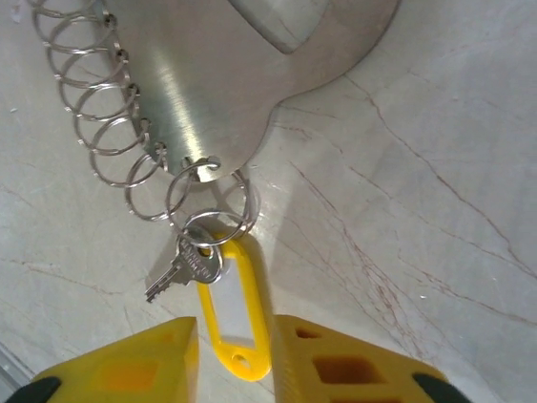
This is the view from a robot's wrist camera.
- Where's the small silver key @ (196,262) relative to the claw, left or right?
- left
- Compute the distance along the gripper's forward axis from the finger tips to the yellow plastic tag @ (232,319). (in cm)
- ~2.2 cm
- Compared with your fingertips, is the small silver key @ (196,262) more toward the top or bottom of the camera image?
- top
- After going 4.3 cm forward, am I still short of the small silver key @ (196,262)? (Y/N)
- N
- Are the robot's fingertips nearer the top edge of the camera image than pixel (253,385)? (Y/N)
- Y
